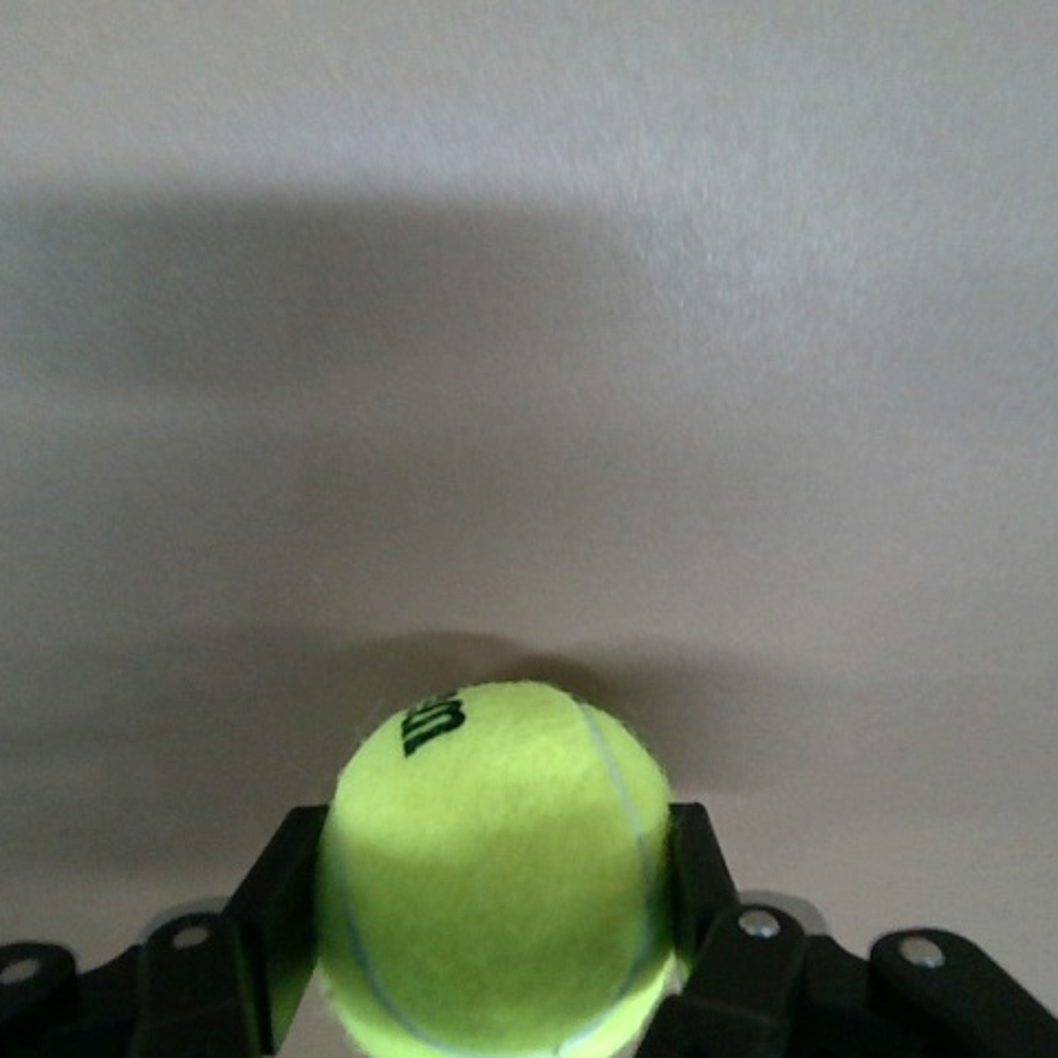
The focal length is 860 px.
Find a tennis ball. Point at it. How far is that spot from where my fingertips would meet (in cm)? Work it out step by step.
Where the fingertips would meet: at (498, 843), depth ≈ 16.4 cm
Tennis ball: at (497, 924), depth ≈ 12.5 cm
Forward = object depth − fingertip depth = 12.5 − 16.4 = -3.9 cm
Right of the fingertips ≈ 0.2 cm
Down from the fingertips ≈ -0.2 cm
Total distance = √(forward² + right² + down²) = √((-3.9)² + 0.2² + (-0.2)²) = 3.9 cm
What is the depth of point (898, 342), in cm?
16.3
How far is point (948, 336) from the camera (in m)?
0.163
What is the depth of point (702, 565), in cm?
17.4
